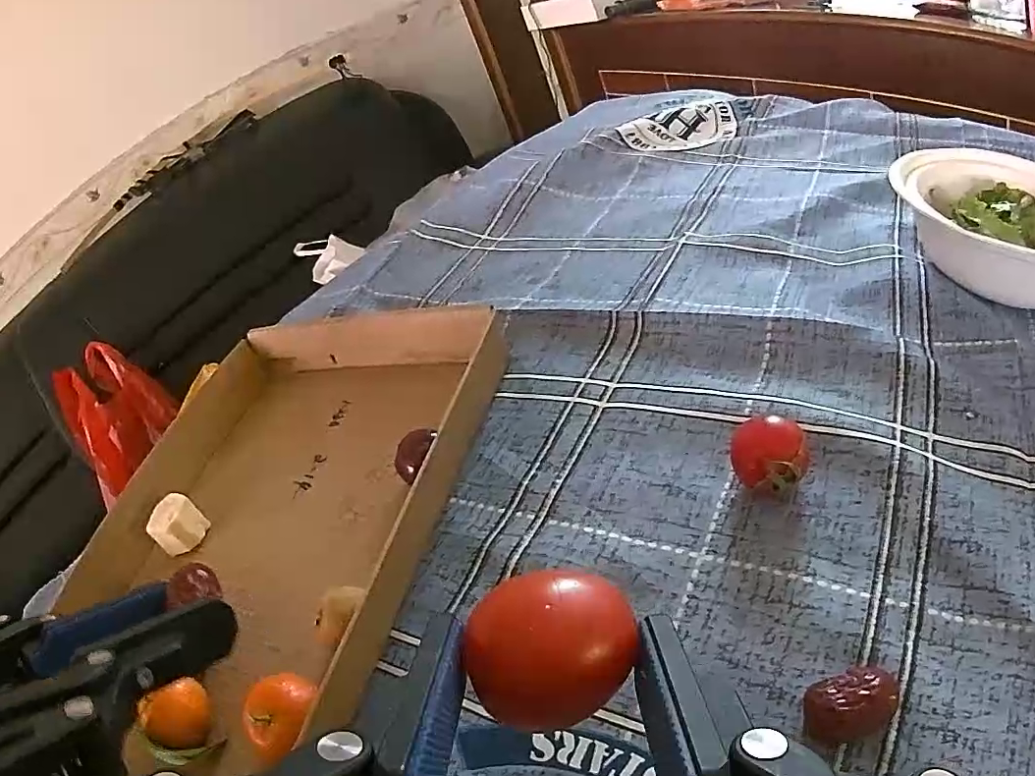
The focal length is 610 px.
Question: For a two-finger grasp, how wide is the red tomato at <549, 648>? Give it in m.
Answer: ~0.033 m

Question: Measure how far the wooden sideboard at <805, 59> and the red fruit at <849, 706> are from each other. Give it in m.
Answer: ~0.859 m

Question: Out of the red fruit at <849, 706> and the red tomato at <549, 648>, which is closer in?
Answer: The red tomato

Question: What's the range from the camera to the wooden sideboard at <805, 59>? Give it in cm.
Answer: ~64.3 cm

